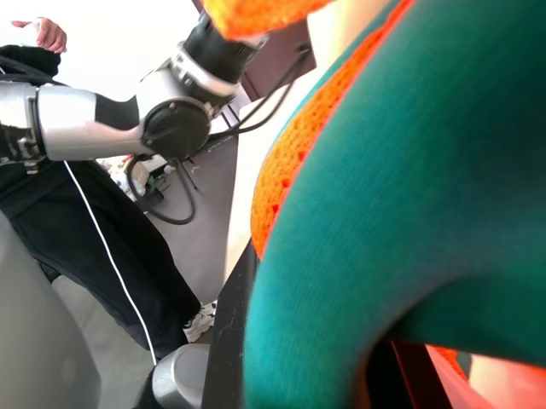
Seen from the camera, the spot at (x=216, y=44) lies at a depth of 276 millimetres.
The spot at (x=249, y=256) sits 72 millimetres from the camera.
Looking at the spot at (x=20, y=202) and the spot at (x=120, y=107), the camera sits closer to the spot at (x=120, y=107).
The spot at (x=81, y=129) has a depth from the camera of 292 millimetres.
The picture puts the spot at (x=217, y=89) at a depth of 298 millimetres.
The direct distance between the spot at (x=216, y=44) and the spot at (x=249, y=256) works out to 251 millimetres.
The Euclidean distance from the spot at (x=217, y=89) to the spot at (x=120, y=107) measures 90 millimetres.
